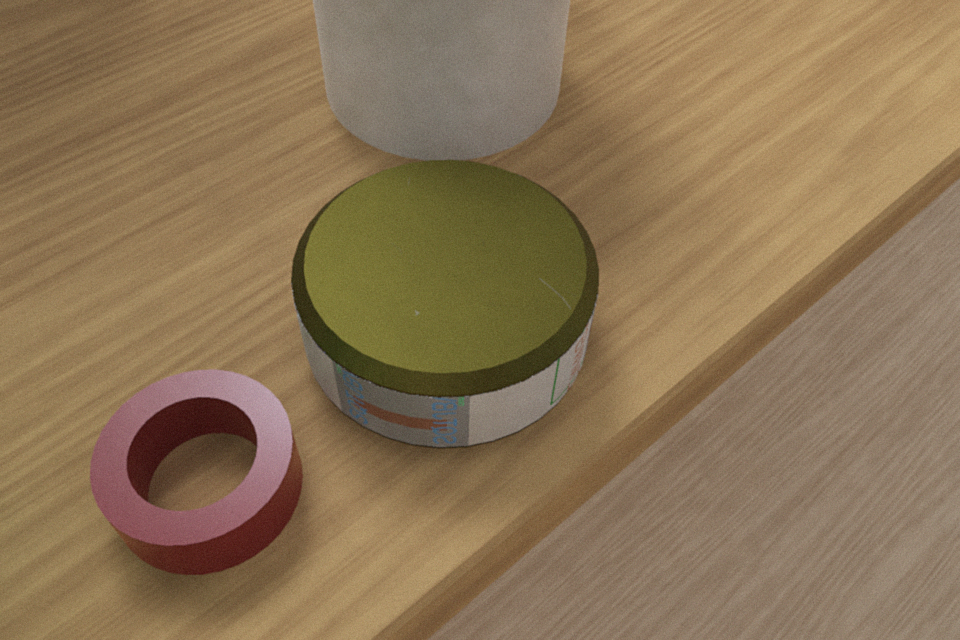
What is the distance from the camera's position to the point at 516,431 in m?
0.235

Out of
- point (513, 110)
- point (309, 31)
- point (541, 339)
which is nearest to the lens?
point (541, 339)

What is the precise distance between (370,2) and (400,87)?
0.100ft

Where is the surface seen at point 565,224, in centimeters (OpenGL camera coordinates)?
(2.4, 2.7, -24.2)

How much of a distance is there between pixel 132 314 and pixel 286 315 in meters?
0.047

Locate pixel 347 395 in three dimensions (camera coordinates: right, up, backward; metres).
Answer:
(-0.035, -0.020, -0.227)

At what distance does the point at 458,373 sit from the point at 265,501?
56mm

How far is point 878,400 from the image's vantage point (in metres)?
1.118

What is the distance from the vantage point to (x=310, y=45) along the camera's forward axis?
347 mm

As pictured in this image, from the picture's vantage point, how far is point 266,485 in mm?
208

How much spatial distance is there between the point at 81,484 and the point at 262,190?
116 mm

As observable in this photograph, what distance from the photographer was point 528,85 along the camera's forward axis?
0.295 m

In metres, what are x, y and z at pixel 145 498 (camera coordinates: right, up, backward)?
(-0.087, -0.047, -0.223)

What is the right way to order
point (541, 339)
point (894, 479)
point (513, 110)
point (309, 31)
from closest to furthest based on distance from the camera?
point (541, 339)
point (513, 110)
point (309, 31)
point (894, 479)

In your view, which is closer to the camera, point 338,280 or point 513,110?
point 338,280

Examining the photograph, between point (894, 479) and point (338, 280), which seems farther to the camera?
point (894, 479)

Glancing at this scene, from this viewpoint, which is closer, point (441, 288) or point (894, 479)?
point (441, 288)

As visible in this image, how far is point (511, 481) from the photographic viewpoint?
232 millimetres

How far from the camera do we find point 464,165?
0.255m

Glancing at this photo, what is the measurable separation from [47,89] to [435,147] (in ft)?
0.504

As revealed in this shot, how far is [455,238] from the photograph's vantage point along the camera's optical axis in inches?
9.35

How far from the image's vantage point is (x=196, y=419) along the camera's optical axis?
9.09 inches

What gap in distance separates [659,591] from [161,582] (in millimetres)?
831
